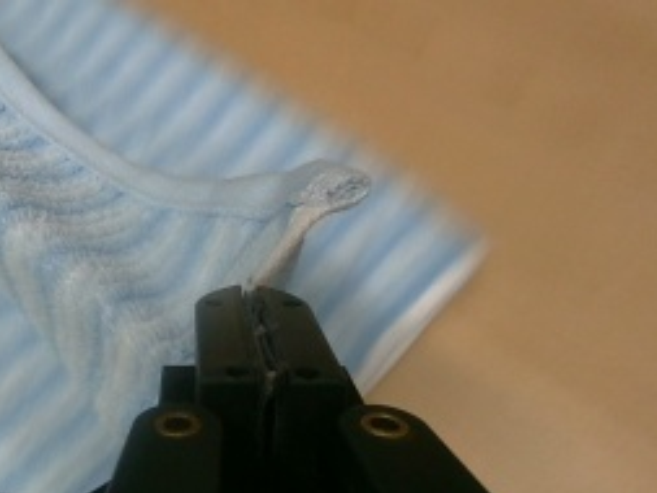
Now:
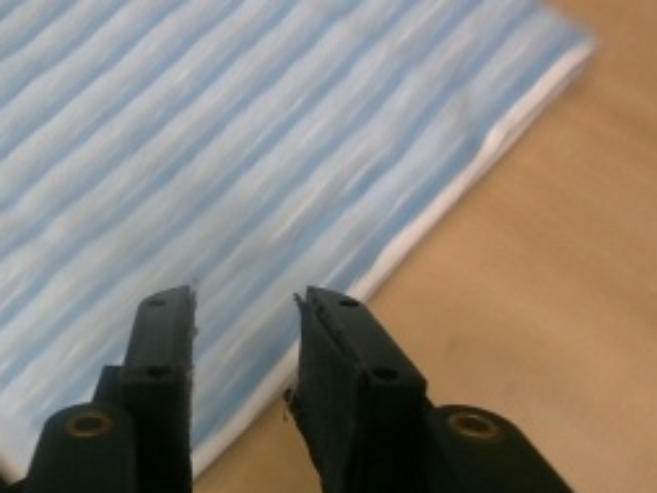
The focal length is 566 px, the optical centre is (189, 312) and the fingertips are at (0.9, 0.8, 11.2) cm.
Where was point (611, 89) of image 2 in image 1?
[491, 307]
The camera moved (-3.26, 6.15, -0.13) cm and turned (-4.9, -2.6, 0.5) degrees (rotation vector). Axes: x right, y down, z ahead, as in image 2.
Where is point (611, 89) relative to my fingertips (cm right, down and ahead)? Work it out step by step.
In image 1: (491, 307)
Lens distortion: small
Without the rotation = (491, 307) rotated by (4.9, 2.6, -0.5) degrees = (526, 255)
Parallax in y = 255 - 89 = 166 px
Pixels from centre = 255 - 312 = -57 px
Depth = (focal length * move down - pixels from centre * move ahead) / parallax = (566 * 6.15 - (-57) * (-0.13)) / 166 = (3480.9 - 7.41) / 166 = 3473.49 / 166 = 20.9 cm
Right of the camera: about 15.8 cm
Down from the camera: about -8.4 cm
From the fingertips = (right, down, depth) - fingertips = (15.8, -8.4, 20.9) - (0.9, 0.8, 11.2) = (14.9, -9.2, 9.7) cm
Would closing now pinch that exact spot? no
